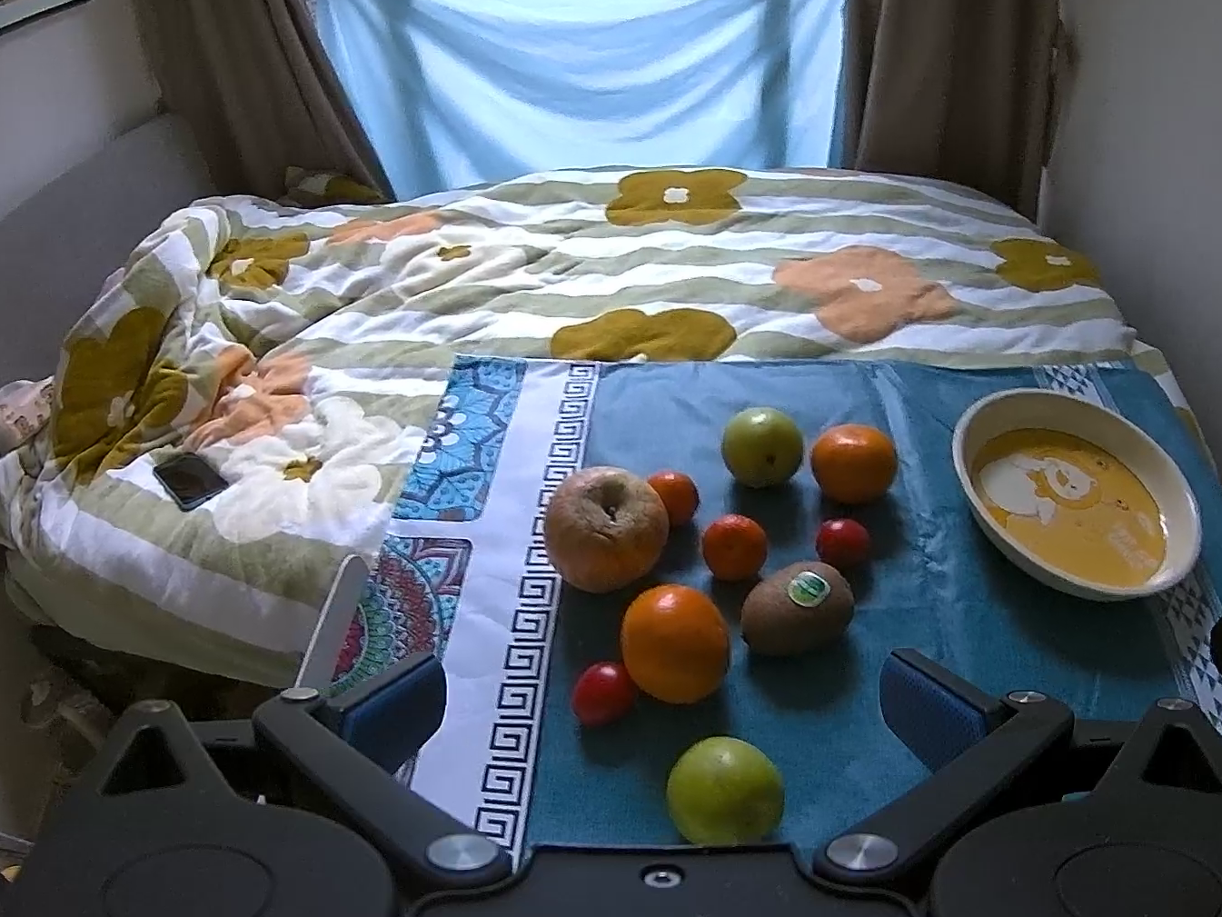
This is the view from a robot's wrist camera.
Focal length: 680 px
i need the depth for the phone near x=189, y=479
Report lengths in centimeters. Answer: Looks like 76.8 cm.
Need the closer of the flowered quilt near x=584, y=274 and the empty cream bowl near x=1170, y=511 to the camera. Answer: That's the empty cream bowl.
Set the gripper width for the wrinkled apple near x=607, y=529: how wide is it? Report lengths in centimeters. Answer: 7.0 cm, roughly.
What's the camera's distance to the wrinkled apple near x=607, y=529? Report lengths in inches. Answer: The depth is 14.3 in.
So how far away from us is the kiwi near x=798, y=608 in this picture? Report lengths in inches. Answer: Somewhere near 13.7 in.
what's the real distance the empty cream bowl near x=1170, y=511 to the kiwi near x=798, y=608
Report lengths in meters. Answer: Straight line: 0.313 m.
